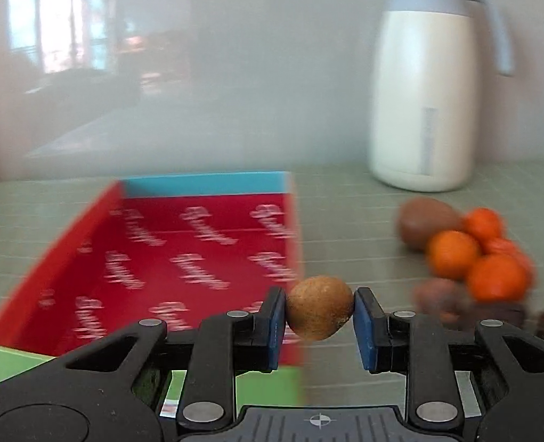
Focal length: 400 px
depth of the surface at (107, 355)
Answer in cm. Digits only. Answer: 8.6
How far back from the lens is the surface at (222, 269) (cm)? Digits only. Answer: 32.0
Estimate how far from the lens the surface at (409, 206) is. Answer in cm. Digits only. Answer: 31.6
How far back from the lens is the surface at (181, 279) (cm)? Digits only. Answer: 30.9
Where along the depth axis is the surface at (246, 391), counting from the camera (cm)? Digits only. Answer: 15.2
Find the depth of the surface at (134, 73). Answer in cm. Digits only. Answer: 53.1
